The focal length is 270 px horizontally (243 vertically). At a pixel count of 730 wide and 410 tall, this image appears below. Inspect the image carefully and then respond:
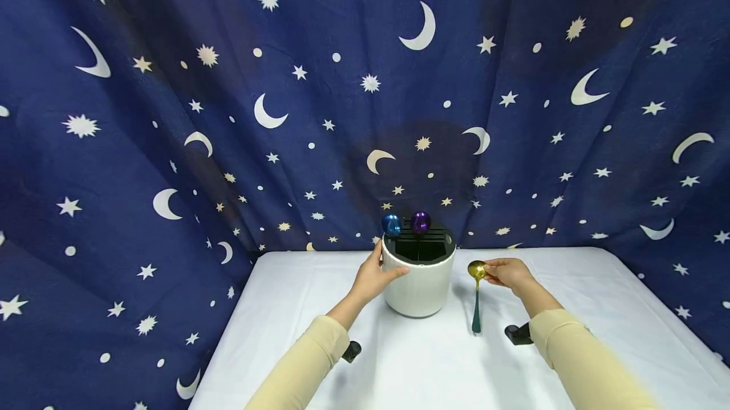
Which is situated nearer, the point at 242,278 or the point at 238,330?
the point at 238,330

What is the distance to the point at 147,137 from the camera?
0.47m

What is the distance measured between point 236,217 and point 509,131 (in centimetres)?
69.9

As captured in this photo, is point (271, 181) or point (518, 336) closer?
point (518, 336)

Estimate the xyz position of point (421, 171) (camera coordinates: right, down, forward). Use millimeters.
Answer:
(149, -82, 592)

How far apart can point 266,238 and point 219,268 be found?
0.632 ft

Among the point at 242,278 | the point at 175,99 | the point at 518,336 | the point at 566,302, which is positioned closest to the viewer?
the point at 518,336

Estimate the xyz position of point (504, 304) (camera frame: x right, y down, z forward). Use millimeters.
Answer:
(357, 266, 636)

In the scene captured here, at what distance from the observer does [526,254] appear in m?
0.73

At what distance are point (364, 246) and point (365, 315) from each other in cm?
21.8

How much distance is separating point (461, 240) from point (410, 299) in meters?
0.28

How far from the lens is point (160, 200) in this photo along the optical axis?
470mm

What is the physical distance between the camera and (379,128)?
51.6 centimetres

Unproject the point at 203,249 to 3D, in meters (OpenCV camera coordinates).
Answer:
(-0.326, 0.107, 0.578)

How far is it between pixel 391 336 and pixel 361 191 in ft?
1.20

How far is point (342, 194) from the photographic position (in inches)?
25.75

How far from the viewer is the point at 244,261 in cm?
76.9

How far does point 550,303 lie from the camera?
420 millimetres

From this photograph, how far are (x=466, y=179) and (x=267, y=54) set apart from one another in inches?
18.70

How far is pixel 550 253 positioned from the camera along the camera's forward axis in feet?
2.39

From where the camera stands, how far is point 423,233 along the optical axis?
1.759 ft

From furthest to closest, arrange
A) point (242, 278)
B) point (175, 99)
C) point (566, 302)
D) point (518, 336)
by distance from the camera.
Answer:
1. point (242, 278)
2. point (566, 302)
3. point (175, 99)
4. point (518, 336)

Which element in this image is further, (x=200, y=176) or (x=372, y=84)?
(x=200, y=176)
